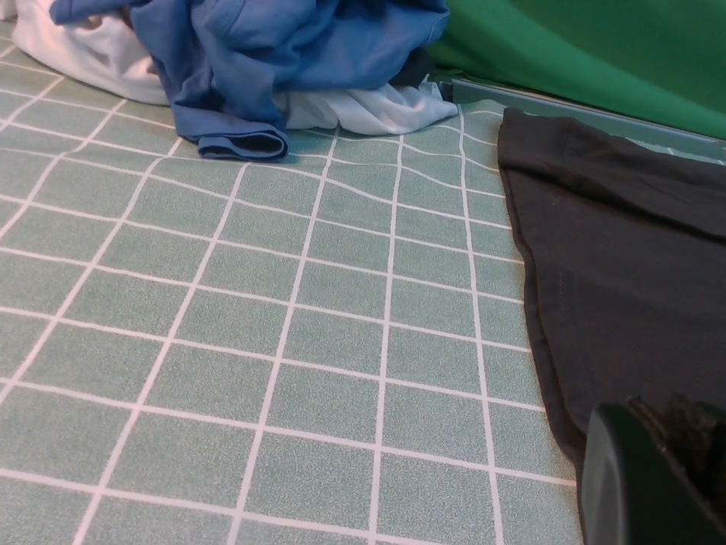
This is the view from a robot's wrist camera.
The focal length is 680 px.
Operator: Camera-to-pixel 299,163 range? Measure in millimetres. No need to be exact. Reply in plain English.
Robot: From the look of it, pixel 299,163 is 460 millimetres from the camera.
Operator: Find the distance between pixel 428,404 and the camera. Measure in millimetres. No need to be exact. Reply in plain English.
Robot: From the viewpoint of this photo, pixel 428,404 is 307 millimetres away.
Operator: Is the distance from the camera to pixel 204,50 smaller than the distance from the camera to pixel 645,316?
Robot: No.
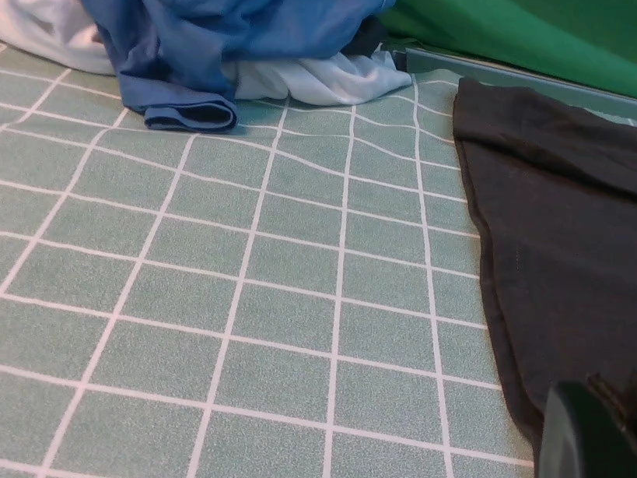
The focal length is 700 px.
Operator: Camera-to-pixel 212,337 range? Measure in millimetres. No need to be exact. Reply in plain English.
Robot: From the look of it, pixel 212,337 is 311 millimetres from the camera.
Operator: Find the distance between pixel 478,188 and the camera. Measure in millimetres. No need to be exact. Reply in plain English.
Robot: From the viewpoint of this photo, pixel 478,188 is 453 millimetres away.
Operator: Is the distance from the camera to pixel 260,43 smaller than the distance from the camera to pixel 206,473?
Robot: No.
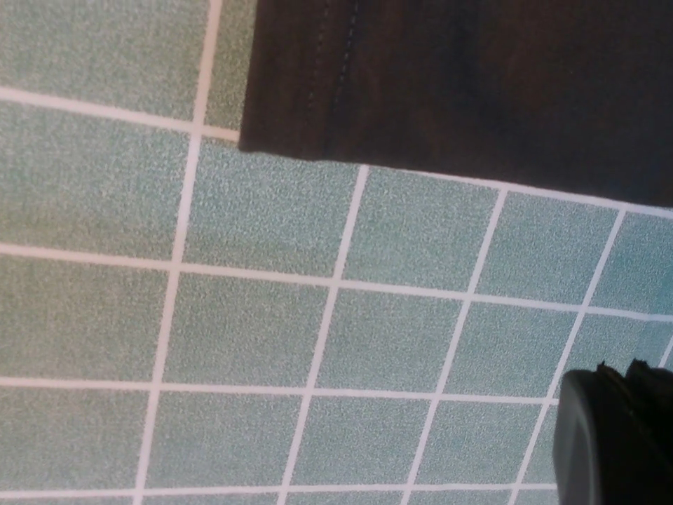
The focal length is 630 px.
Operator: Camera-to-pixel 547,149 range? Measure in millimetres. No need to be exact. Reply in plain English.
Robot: From the look of it, pixel 547,149 is 194 millimetres from the camera.
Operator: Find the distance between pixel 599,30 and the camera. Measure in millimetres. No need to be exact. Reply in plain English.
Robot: From the viewpoint of this photo, pixel 599,30 is 184 millimetres away.
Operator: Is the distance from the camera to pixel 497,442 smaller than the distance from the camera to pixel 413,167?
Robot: No.
